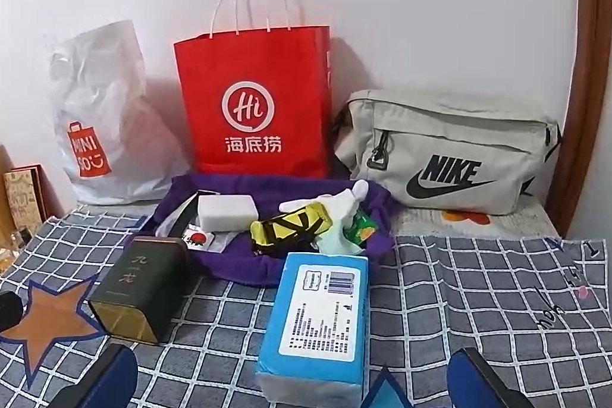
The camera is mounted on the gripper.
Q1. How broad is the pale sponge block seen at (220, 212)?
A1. Around 2.1 in.

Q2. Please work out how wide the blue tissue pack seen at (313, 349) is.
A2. Around 3.5 in.

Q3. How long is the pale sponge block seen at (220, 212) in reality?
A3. Around 3.3 in.

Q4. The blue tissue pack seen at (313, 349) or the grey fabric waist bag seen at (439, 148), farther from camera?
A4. The grey fabric waist bag.

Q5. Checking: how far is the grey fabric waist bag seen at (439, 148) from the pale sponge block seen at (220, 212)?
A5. Around 13.3 in.

